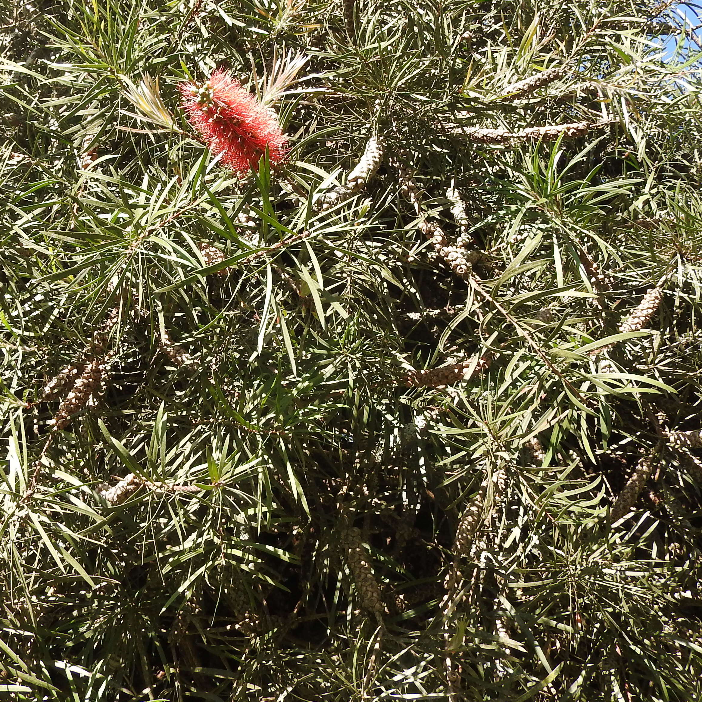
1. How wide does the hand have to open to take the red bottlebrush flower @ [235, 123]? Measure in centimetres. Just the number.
4.7
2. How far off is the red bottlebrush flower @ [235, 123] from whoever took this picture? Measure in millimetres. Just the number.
596
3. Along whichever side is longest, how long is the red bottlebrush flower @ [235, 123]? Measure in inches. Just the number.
3.4
